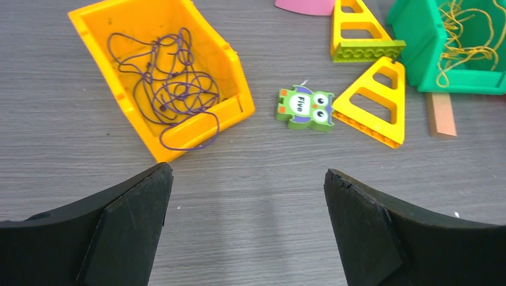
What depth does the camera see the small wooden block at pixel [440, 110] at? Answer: 0.337 metres
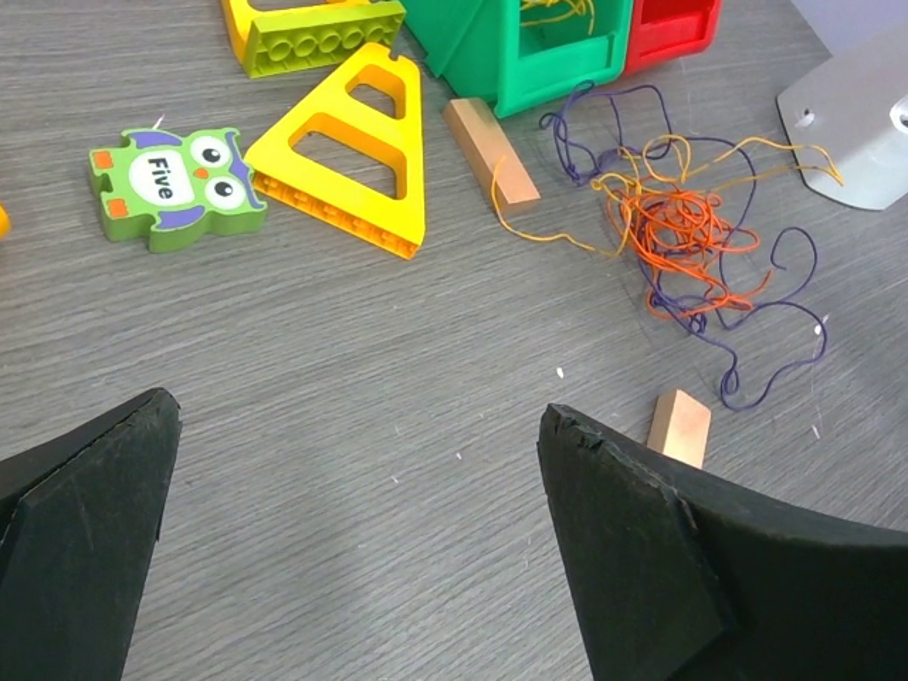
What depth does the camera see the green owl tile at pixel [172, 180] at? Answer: 0.269 metres
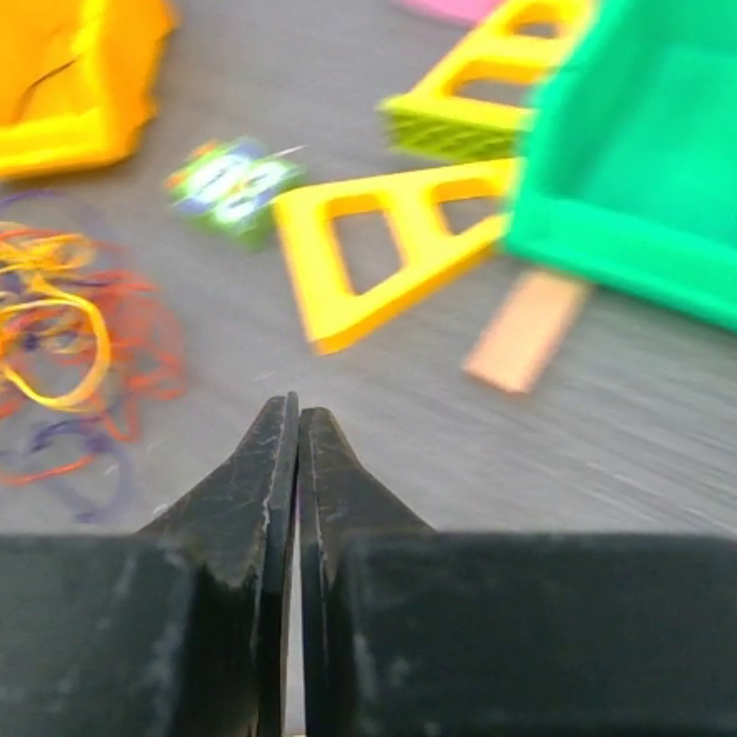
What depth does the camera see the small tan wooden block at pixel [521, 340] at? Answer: 0.308 metres
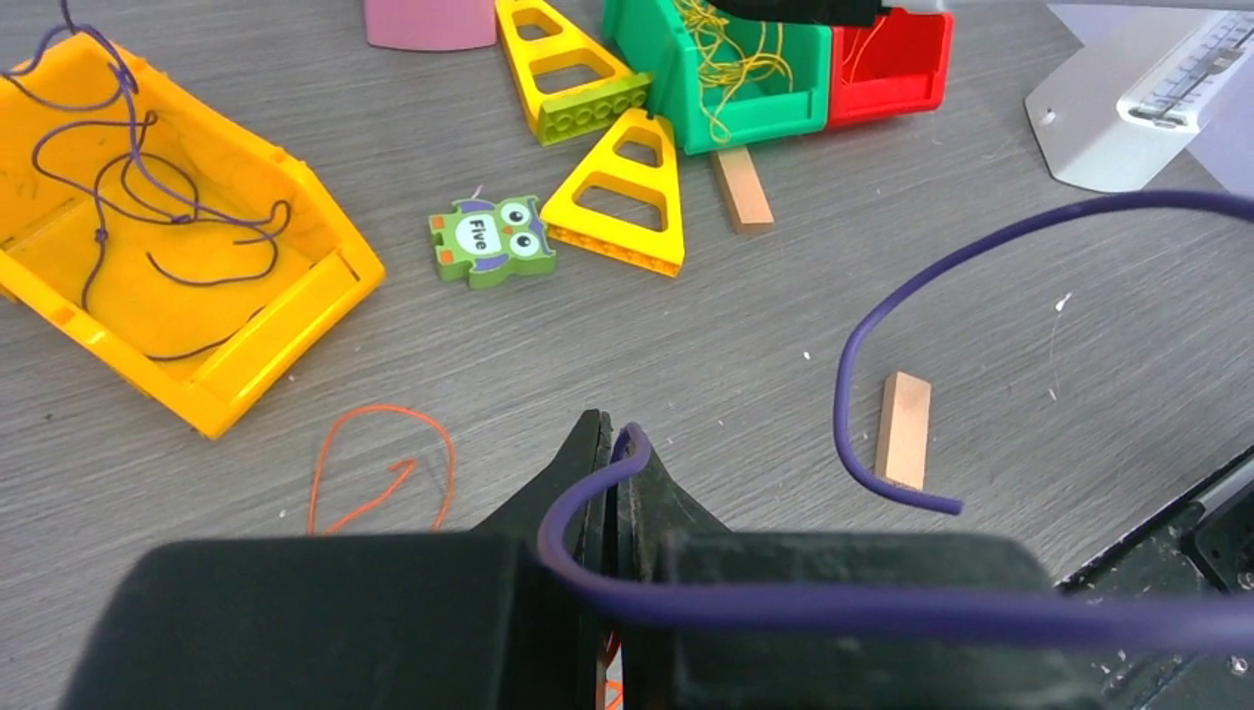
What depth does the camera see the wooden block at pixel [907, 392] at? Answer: 0.404 metres
